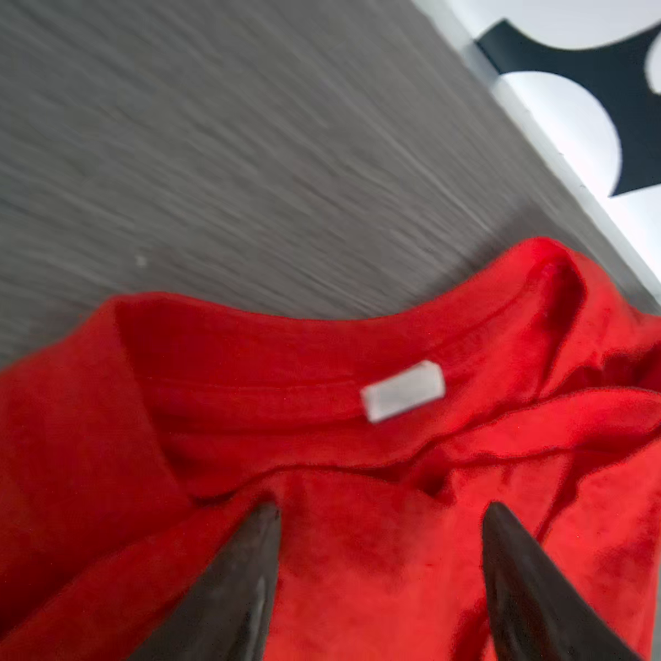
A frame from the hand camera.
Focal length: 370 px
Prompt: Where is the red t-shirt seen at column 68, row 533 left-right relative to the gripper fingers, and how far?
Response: 6.1 centimeters to the left.

